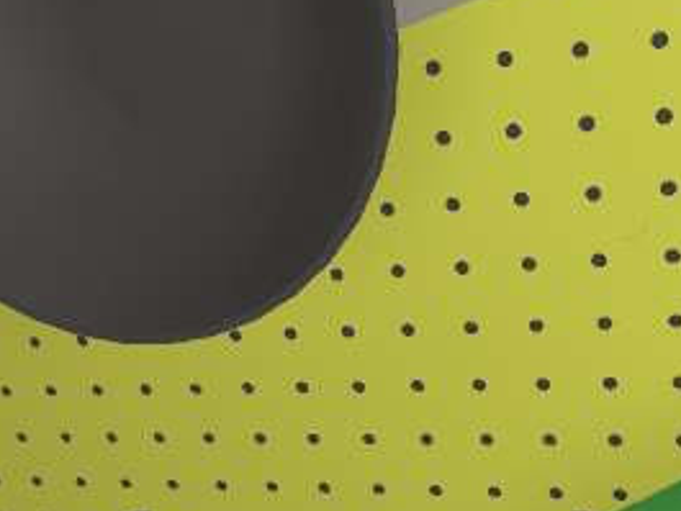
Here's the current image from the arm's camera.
Input: What's the distance between the surface at x=494, y=34 and the surface at x=651, y=427?
Output: About 136 mm, straight-line.
Input: Determine whether the surface at x=494, y=34 or the surface at x=186, y=219 is closer to the camera.
Output: the surface at x=494, y=34
Input: what is distance of the surface at x=651, y=427 to the camera
Output: About 257 mm from the camera.
Input: When you look at this picture and think about how far things are from the camera, which would you say is nearer, the surface at x=229, y=468 or the surface at x=628, y=219?
Output: The closer one is the surface at x=628, y=219.
Input: From this vantage point, how far off is the surface at x=34, y=494?
Output: I'd estimate 358 mm.
Input: Compute the norm of the vector from the surface at x=628, y=219 to the surface at x=34, y=494.
Output: Just about 271 mm.
Input: Distance of the surface at x=186, y=219 relative to the surface at x=404, y=234?
Output: Best guess: 70 mm.
Input: How far off is the surface at x=404, y=234 from whoever took this picture?
Output: Close to 259 mm.
